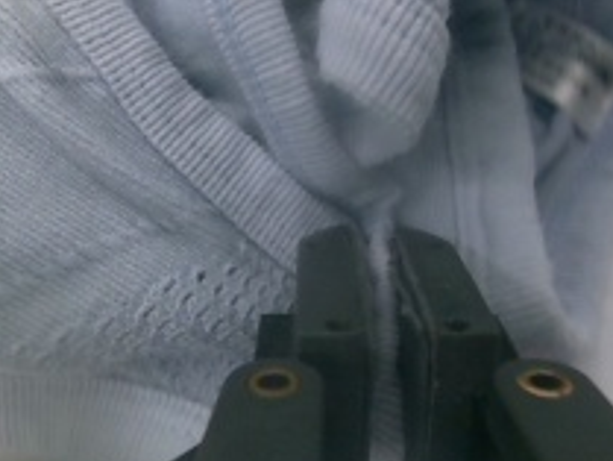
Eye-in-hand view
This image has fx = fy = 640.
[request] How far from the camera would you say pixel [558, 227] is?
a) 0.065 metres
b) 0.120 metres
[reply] b
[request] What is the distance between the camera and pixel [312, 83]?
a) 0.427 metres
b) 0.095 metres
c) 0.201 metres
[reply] b
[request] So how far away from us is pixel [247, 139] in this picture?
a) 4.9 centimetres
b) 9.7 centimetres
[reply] b
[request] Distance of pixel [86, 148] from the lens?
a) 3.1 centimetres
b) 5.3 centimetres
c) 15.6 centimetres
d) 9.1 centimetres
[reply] d
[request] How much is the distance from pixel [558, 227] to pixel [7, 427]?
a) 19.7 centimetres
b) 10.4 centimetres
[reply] b
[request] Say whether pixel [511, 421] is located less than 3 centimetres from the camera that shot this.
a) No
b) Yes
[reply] a
